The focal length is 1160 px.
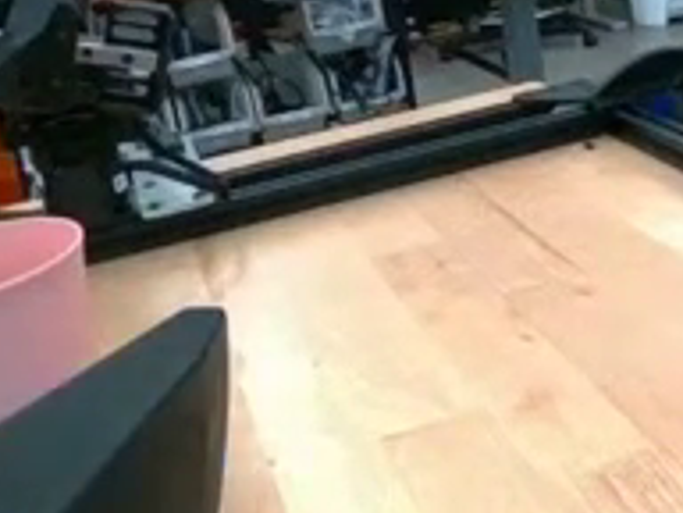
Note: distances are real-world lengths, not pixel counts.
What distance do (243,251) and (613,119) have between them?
10.81 inches

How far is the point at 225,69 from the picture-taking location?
90.18 inches

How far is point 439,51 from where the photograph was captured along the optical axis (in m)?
3.567

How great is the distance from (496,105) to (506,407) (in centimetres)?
40.3

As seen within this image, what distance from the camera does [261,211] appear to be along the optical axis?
0.760m

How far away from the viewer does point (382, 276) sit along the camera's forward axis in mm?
636

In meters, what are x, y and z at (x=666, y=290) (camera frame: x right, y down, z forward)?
(0.158, 0.016, 0.559)

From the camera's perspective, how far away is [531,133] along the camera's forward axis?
0.792 meters

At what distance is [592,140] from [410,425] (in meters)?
0.362

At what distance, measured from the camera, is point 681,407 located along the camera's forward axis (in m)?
0.461

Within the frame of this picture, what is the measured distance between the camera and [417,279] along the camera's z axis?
0.628 metres

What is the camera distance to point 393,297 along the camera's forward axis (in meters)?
0.610

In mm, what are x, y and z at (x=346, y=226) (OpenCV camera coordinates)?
(4, -20, 725)

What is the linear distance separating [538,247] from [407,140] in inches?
8.25

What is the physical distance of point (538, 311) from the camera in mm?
564

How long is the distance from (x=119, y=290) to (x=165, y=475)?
61.8 centimetres

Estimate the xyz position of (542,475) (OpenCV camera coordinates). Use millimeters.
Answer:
(76, 81, 438)

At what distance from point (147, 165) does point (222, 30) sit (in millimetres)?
1588
